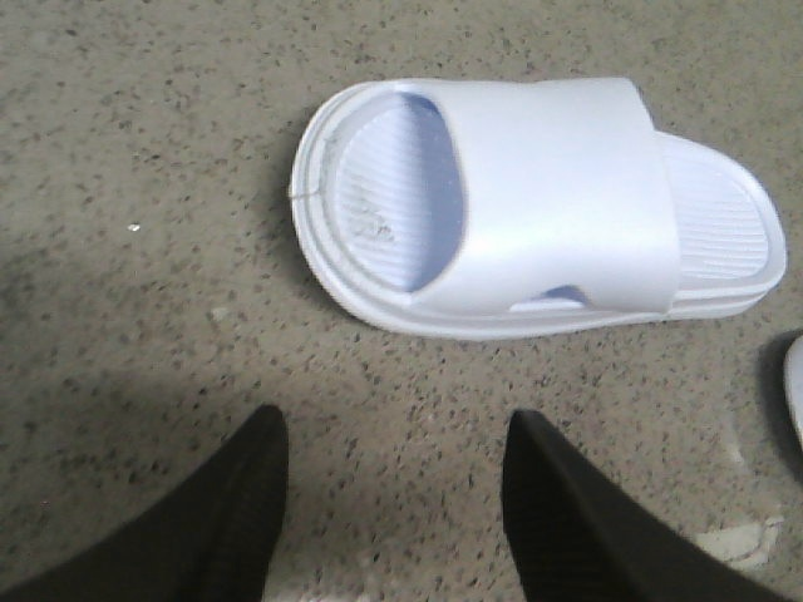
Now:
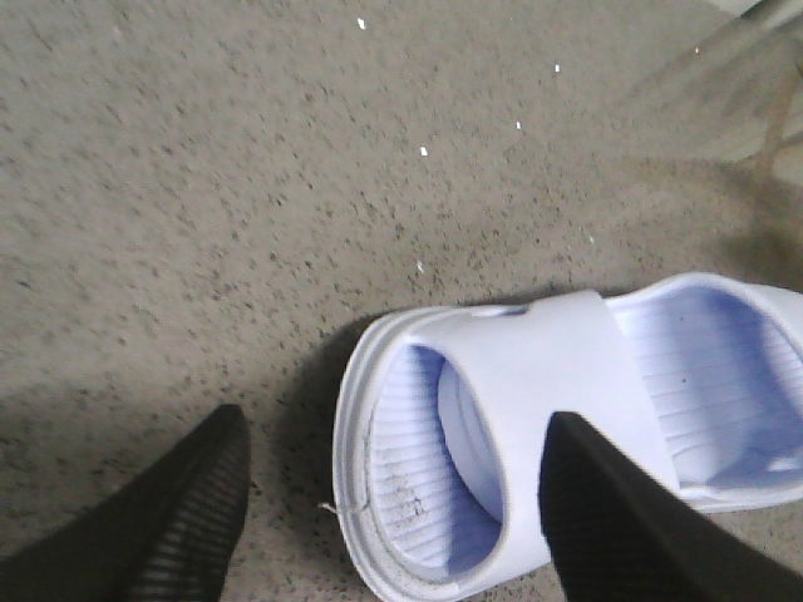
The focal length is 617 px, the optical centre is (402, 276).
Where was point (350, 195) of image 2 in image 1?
[488, 28]
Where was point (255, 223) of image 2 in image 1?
[399, 22]
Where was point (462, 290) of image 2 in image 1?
hidden
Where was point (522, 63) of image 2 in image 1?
out of view
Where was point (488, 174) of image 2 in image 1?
[631, 54]
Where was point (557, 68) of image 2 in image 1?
out of view
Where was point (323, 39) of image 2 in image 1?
out of view
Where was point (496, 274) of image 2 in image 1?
hidden
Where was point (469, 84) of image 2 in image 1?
out of view
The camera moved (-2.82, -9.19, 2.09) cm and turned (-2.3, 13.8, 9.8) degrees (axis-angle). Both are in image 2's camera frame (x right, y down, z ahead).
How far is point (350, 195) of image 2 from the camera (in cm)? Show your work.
Match in image 1: (488, 28)
Lens distortion: small
With the camera's turn undone = (488, 28) rotated by (2.3, -13.8, -9.8) degrees = (293, -1)
Disparity in y = -1 - 195 = -196 px
Pixels from centre = -1 - 276 = -277 px
Depth = (focal length * move down - pixels from centre * move ahead) / disparity = (617 * (-9.19) - (-277) * 2.09) / (-196) = (-5670.23 - (-578.93)) / (-196) = -5091.3 / (-196) = 26.0 cm
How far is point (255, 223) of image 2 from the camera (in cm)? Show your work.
Match in image 1: (399, 22)
Lens distortion: small
With the camera's turn undone = (399, 22) rotated by (2.3, -13.8, -9.8) degrees = (198, -1)
Disparity in y = -1 - 223 = -224 px
Pixels from centre = -1 - 276 = -277 px
Depth = (focal length * move down - pixels from centre * move ahead) / disparity = (617 * (-9.19) - (-277) * 2.09) / (-224) = (-5670.23 - (-578.93)) / (-224) = -5091.3 / (-224) = 22.7 cm
